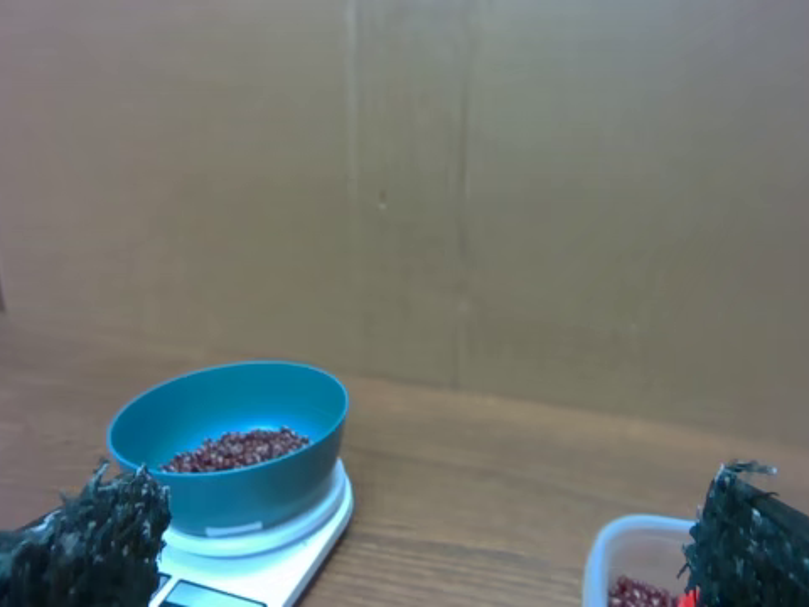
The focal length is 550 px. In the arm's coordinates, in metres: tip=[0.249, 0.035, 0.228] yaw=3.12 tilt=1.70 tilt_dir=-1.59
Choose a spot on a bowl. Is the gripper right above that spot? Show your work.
Bowl: pixel (238, 397)
Going straight down, the gripper lands: below the image
Gap right in the image ~ -0.175 m
Gap up in the image ~ 0.352 m
Image right, in the arm's axes = (cos(yaw), sin(yaw)) = (cos(3.12), sin(3.12)) = (-1.000, 0.022)
Image up, in the arm's axes = (-sin(yaw), cos(yaw)) = (-0.022, -1.000)
Move = gap right * image right + gap up * image up = -0.175 * (-1.000, 0.022) + 0.352 * (-0.022, -1.000) = (0.167, -0.356) m
Goal = tip + move = (0.249, 0.035) + (0.167, -0.356) = (0.416, -0.321) m
Distance to move = sqrt(0.167**2 + (-0.356)**2) = 0.393 m
Lined up (within 0.02 m)? 0.393 >= 0.02, so no
